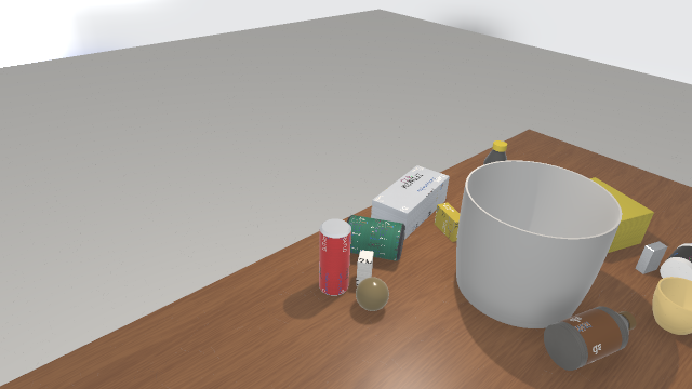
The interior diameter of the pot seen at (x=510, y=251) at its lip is 9 inches.
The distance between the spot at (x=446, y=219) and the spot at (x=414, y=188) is 4 inches.
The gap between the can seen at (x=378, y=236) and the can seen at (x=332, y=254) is 2 inches.
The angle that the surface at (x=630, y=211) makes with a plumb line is 89°.
